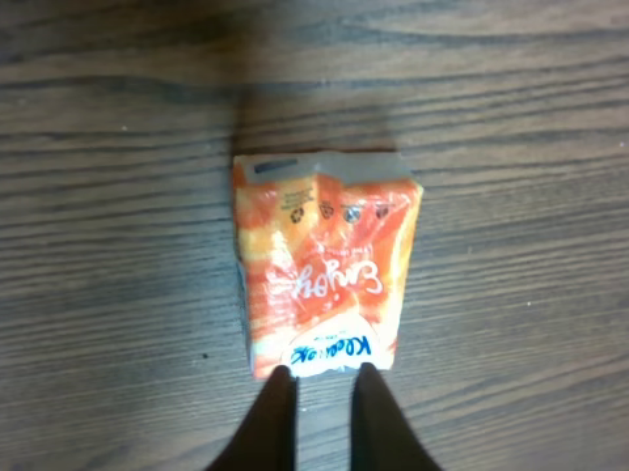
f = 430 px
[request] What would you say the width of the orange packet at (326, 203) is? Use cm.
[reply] 5.1
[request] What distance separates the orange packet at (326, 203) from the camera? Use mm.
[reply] 117
